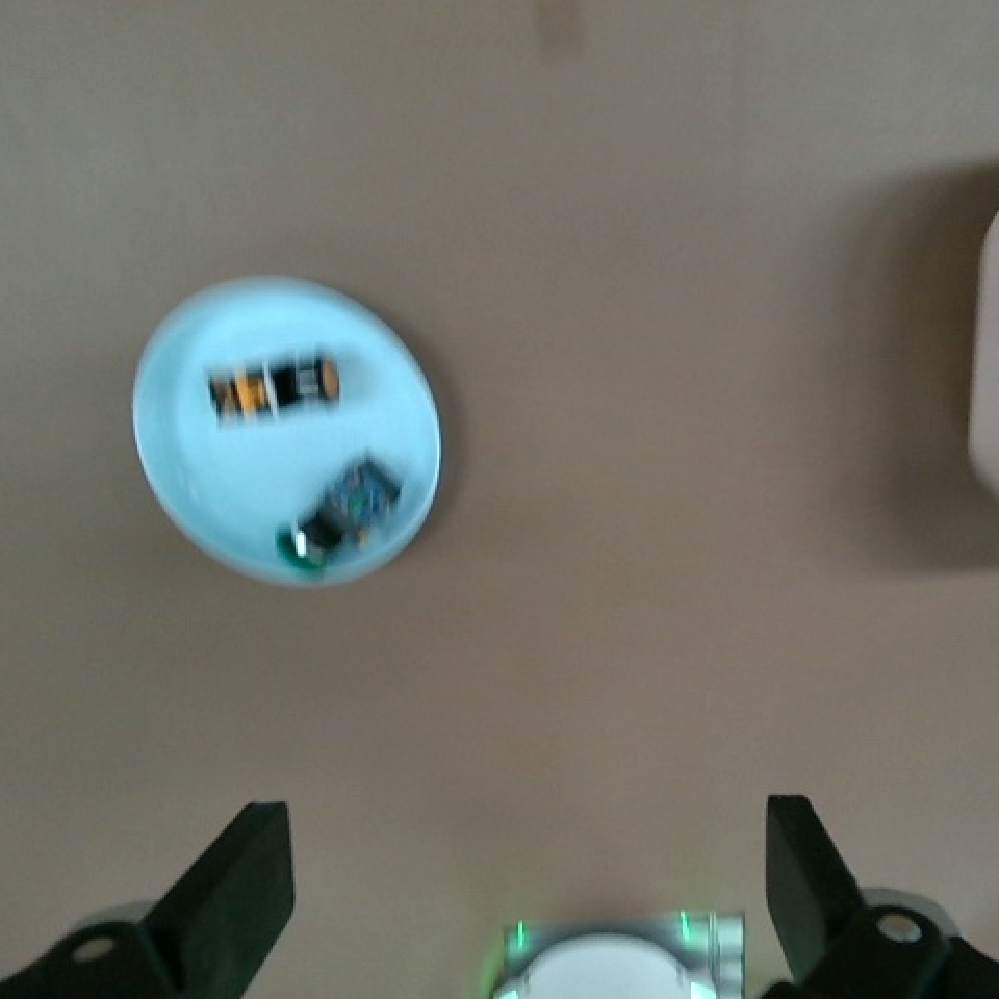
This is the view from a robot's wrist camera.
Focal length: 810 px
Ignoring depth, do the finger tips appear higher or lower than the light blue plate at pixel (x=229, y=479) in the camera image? In the camera image, the finger tips appear lower than the light blue plate at pixel (x=229, y=479).
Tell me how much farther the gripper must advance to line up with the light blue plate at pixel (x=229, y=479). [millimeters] I'd say 353 millimeters.
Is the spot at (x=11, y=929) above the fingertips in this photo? No.
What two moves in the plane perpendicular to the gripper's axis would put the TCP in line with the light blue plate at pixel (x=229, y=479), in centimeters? Shift 21.6 centimeters to the left and 5.0 centimeters up.
